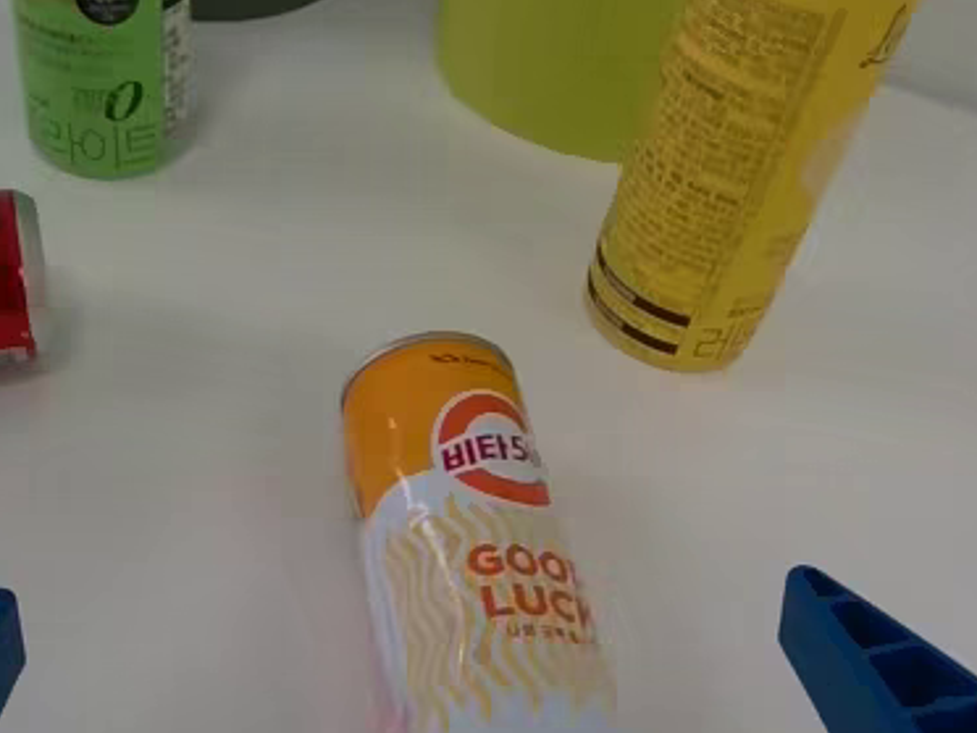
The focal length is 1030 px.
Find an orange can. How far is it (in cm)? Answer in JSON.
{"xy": [481, 626], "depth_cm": 22.0}
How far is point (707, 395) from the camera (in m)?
0.359
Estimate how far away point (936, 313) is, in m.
0.412
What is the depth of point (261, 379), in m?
0.335
